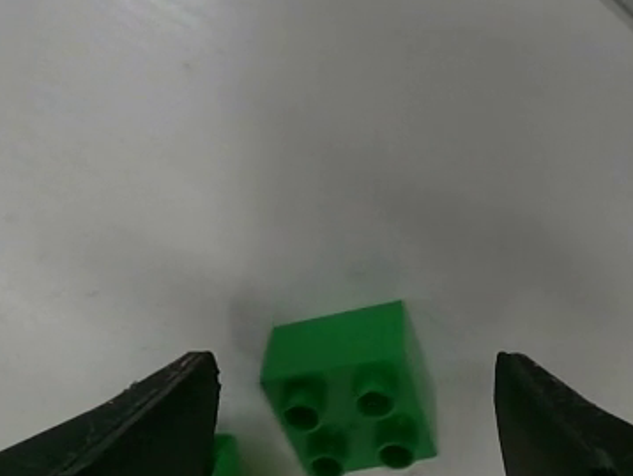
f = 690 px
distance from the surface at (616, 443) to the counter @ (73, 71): 4.5 inches
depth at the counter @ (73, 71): 5.3 inches
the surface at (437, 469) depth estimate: 7.1 inches
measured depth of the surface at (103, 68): 5.3 inches
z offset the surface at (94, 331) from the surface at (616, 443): 3.1 inches
